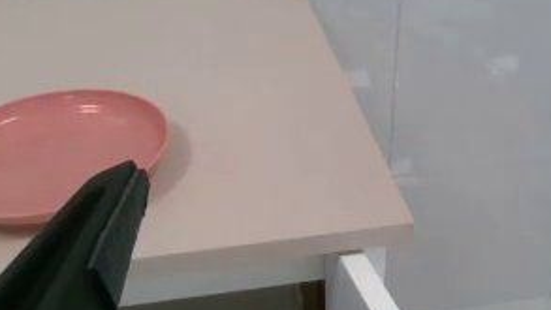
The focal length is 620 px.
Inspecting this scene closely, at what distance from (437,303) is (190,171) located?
0.975m

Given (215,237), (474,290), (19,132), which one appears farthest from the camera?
(474,290)

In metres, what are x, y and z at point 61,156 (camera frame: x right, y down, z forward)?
(-0.165, 0.003, 0.494)

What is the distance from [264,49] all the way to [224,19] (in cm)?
9.0

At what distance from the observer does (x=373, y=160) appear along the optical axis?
18.22 inches

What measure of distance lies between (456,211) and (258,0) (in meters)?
0.660

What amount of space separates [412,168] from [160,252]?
815 mm

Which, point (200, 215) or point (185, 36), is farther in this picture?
point (185, 36)

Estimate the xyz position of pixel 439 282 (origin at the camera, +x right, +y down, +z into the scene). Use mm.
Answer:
(350, 276, 1281)

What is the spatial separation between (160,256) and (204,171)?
0.090 meters

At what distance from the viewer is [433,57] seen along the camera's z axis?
101.3 cm

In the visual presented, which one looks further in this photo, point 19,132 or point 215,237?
point 19,132

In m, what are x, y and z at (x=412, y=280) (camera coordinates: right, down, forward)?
(0.291, 0.270, 1.277)

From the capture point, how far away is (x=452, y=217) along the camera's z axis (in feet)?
3.922

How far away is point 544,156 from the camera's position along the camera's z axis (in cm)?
115.5

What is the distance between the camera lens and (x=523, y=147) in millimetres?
1139

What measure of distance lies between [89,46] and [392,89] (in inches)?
21.54

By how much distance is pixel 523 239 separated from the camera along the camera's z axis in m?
1.230

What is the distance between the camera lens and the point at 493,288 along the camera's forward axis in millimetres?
1286

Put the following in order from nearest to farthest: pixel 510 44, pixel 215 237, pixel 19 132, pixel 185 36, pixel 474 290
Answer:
pixel 215 237 < pixel 19 132 < pixel 185 36 < pixel 510 44 < pixel 474 290

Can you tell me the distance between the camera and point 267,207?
1.396 feet

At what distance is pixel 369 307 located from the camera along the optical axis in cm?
37.4

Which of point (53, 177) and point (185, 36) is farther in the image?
point (185, 36)
